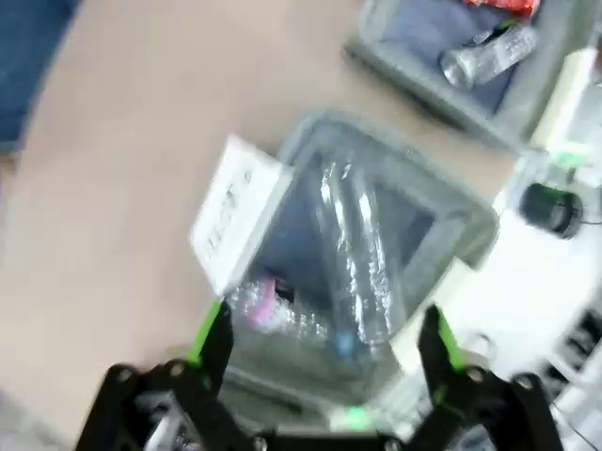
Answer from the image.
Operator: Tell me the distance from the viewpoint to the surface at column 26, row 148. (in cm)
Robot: 36.0
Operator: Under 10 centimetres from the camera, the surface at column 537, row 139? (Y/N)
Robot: N
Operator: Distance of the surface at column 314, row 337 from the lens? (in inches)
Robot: 15.3
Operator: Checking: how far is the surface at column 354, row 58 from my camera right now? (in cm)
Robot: 33.9
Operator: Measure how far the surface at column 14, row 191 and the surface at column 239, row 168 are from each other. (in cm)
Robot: 37.0
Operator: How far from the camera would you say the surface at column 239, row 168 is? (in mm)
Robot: 310
